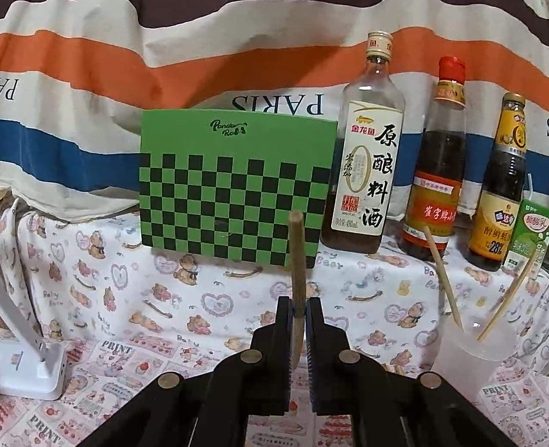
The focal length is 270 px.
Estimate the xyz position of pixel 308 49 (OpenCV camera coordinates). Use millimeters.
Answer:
(39, -222, 283)

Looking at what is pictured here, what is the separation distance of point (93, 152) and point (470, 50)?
50.6 centimetres

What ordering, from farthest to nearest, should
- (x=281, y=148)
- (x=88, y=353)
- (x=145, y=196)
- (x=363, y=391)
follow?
(x=88, y=353), (x=145, y=196), (x=281, y=148), (x=363, y=391)

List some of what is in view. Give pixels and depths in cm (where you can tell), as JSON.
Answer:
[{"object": "translucent plastic cup", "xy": [472, 351], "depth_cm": 19.0}, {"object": "green checkered box", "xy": [236, 185], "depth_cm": 21.9}, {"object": "wooden chopstick", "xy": [297, 263], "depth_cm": 10.8}, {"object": "green drink carton", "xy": [530, 239]}, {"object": "printed cloth", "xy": [176, 315], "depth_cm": 29.0}]

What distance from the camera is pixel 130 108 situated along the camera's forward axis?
263 millimetres

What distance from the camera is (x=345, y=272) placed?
261 millimetres

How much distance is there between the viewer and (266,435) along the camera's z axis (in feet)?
0.63

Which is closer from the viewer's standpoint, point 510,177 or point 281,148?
point 281,148

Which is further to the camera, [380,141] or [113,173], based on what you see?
[113,173]

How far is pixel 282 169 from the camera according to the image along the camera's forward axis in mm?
213

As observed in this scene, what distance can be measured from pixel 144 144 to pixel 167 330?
221mm

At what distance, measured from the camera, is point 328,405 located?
6.3 cm

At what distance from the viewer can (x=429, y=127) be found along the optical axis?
26.0cm

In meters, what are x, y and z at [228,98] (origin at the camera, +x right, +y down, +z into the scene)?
(-0.062, -0.164, 0.319)

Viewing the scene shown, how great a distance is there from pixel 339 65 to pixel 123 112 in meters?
0.28

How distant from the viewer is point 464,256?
303mm

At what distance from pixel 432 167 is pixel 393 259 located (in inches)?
4.56

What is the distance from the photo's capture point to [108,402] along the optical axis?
187 mm
